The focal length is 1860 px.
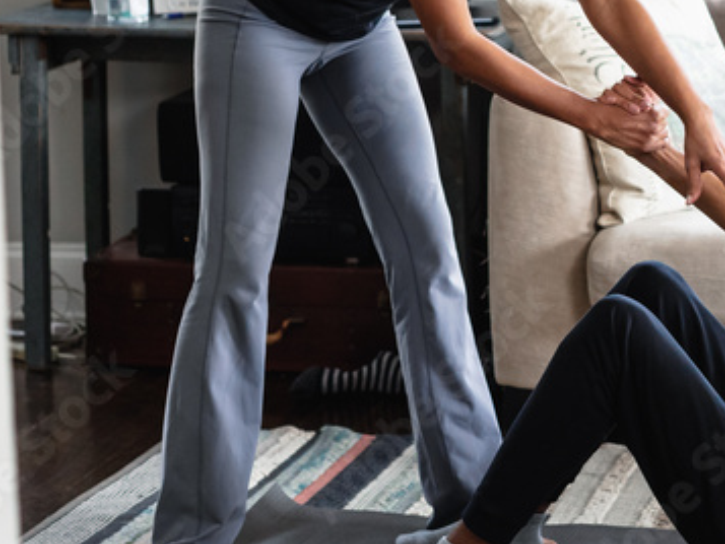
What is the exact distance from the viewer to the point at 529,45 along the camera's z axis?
330cm

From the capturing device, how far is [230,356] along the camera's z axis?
268 centimetres

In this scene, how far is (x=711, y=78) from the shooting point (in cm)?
336

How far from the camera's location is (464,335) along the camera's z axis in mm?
2750

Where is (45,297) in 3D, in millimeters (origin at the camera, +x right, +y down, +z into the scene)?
(-677, 51, 4082)

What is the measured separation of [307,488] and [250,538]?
0.31 meters

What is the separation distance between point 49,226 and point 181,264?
0.46 metres

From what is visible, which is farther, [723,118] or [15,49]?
[15,49]

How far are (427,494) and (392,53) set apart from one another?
67 cm

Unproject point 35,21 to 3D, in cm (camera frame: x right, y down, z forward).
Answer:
(-68, -52, 390)

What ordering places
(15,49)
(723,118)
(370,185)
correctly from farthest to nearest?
(15,49), (723,118), (370,185)

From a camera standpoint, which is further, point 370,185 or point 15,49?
point 15,49

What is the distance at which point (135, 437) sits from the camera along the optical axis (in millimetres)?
3562

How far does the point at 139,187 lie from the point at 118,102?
0.26 meters

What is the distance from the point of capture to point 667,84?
8.45ft

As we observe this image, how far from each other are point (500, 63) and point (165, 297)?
175 cm

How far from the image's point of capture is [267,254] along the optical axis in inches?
104

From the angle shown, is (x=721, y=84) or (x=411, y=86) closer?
(x=411, y=86)

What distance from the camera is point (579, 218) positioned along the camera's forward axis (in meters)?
3.24

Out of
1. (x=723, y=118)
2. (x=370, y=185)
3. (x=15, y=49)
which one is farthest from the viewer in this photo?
(x=15, y=49)

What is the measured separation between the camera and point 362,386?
3809 millimetres

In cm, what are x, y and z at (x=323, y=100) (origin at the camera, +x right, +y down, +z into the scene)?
(-6, -25, 268)

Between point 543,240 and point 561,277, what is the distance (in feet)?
0.24
